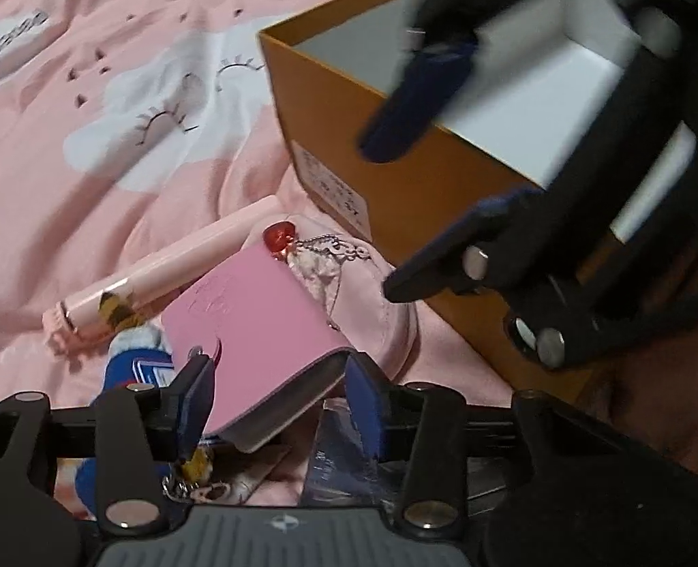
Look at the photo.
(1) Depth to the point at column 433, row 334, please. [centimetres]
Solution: About 26.0 centimetres
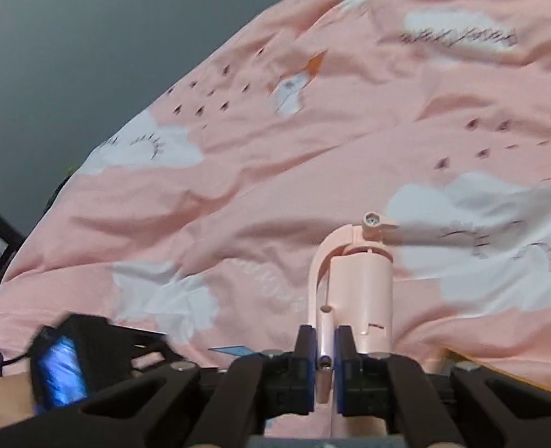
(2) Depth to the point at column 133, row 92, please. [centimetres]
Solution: About 149.4 centimetres
